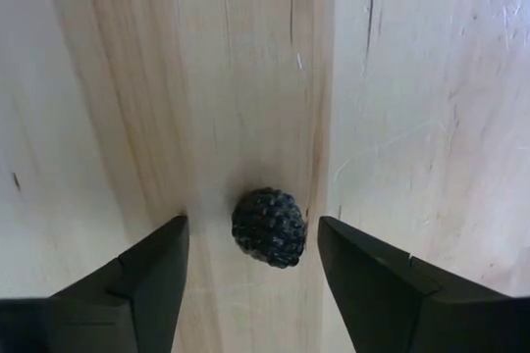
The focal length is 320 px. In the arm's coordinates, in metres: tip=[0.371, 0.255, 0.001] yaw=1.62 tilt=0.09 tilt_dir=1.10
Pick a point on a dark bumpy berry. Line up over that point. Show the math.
Dark bumpy berry: at (269, 225)
Where the gripper would land: (261, 229)
Offset right in the image ≈ 0.000 m
Offset up in the image ≈ 0.009 m
Image right, in the arm's axes = (cos(yaw), sin(yaw)) = (cos(1.62), sin(1.62)) = (-0.049, 0.999)
Image up, in the arm's axes = (-sin(yaw), cos(yaw)) = (-0.999, -0.049)
Move = offset right · image right + offset up · image up = 0.000 · (-0.049, 0.999) + 0.009 · (-0.999, -0.049) = (-0.009, 0.000) m
Target = tip + move = (0.371, 0.255) + (-0.009, 0.000) = (0.362, 0.255) m
Length of the move = √((-0.009)² + 0.000²) = 0.009 m
Lined up before the move (within 0.02 m)? 0.009 < 0.02, so yes
